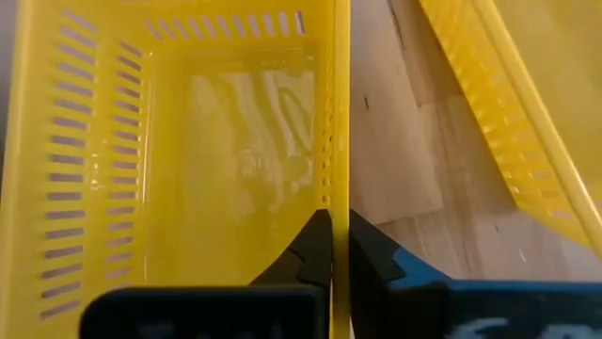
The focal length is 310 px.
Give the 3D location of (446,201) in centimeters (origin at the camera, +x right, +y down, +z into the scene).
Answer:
(6.4, 1.4, 13.9)

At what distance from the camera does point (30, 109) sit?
0.103m

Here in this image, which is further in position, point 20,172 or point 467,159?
point 467,159

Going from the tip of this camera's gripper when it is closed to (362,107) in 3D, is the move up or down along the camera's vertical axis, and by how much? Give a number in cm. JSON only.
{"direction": "up", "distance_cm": 4.8}

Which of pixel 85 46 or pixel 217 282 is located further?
pixel 217 282

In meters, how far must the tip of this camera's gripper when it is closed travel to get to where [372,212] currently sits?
0.039

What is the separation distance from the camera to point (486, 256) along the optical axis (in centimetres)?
13.6

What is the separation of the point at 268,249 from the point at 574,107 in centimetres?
15.4

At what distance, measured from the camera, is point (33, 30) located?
0.339 ft

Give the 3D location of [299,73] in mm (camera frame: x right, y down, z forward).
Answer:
(-3, -46, 146)

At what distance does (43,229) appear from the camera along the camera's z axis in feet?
0.350

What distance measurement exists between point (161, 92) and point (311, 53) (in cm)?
7.8

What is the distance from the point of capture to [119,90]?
13.7 cm

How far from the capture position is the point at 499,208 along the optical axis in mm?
137

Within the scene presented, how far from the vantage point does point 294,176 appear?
0.470 feet

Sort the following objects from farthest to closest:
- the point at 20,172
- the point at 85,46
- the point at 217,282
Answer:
the point at 217,282 → the point at 85,46 → the point at 20,172

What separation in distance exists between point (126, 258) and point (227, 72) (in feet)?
0.327

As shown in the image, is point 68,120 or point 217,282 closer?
point 68,120

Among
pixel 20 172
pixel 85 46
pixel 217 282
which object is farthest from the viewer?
pixel 217 282

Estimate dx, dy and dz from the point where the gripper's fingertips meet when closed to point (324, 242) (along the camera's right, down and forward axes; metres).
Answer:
(-0.006, 0.000, -0.032)

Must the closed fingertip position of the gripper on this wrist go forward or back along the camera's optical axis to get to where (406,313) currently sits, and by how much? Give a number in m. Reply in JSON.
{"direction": "back", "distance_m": 0.059}

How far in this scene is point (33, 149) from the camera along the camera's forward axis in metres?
0.104

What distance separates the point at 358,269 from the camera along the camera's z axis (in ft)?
0.249

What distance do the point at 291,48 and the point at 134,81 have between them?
7.6cm

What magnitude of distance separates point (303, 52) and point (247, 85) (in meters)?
0.031

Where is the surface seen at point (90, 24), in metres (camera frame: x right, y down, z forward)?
(-0.088, -0.059, 0.123)

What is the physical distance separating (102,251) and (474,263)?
16.3 cm
